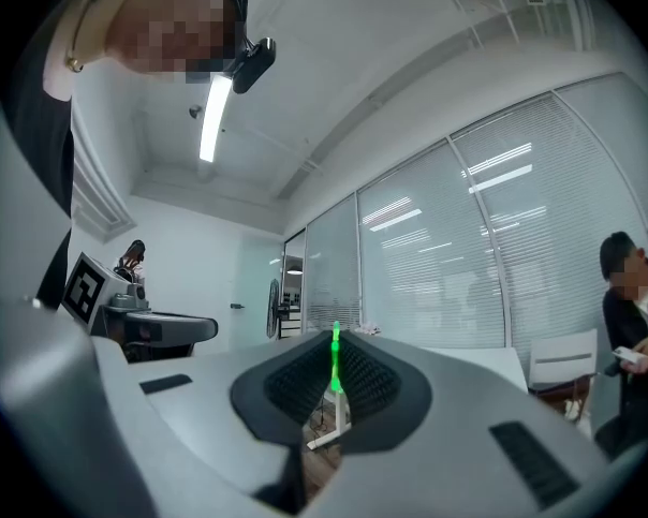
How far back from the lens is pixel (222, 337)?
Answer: About 7.4 feet
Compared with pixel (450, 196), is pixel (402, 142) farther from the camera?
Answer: Yes
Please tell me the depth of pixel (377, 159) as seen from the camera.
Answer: About 4.9 feet
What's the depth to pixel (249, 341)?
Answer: About 8.1 feet
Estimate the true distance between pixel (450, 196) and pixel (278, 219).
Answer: About 10.0 feet
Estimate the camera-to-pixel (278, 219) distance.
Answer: About 10.9 feet
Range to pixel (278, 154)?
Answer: About 8.0 feet
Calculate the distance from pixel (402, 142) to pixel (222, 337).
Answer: About 11.5 feet
